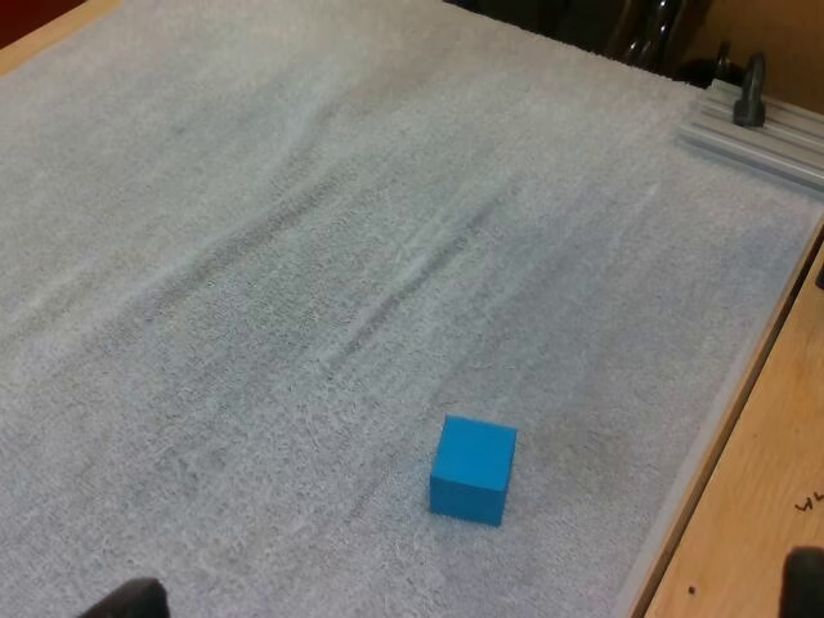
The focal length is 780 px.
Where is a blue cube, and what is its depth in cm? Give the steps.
Location: (473, 469)
Endpoints: (462, 519), (480, 421)
Size in pixels = sqrt((480 - 462)**2 + (519 - 421)**2) = 100 px
Physical size ~ 4.0 cm
Distance from the camera = focal length * physical size / size in pixels = 780 * 4.0 / 100 = 31.2 cm
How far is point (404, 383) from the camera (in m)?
0.37
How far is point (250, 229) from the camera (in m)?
0.41
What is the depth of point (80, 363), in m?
0.35
